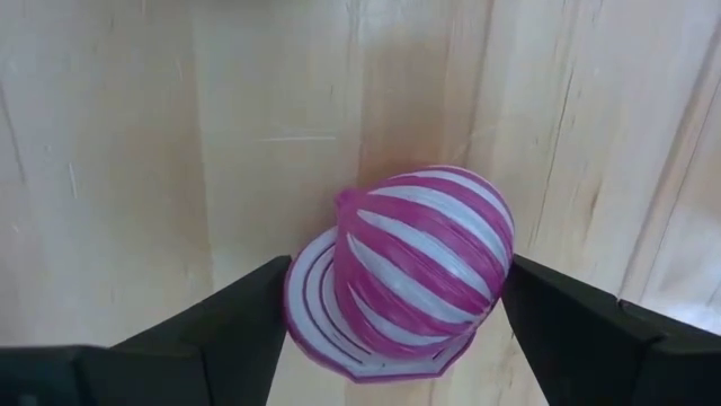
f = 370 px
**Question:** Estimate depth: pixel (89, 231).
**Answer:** Approx. 10.4 cm.

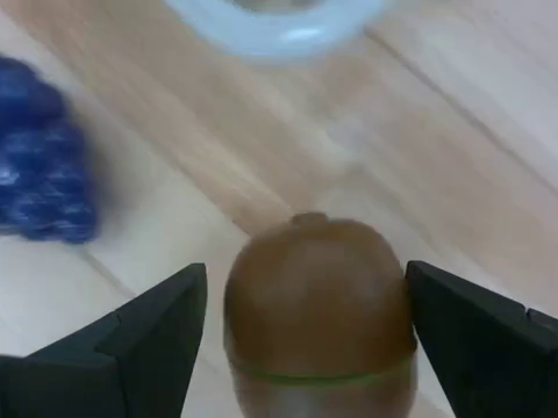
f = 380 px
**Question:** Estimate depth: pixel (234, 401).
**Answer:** Approx. 13.5 cm.

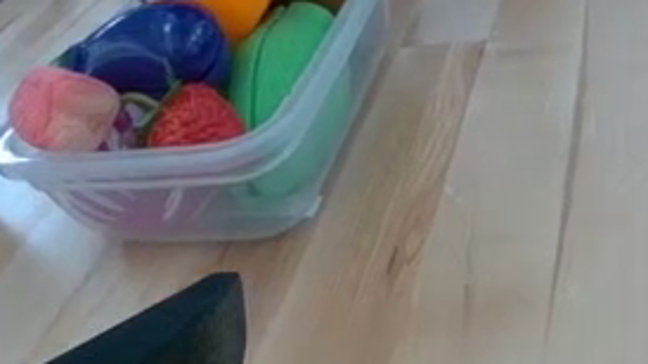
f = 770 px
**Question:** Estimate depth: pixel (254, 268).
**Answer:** Approx. 27.6 cm.

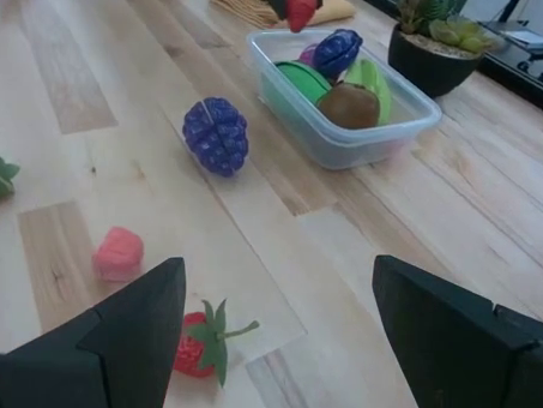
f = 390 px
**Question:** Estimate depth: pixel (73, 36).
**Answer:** Approx. 41.9 cm.

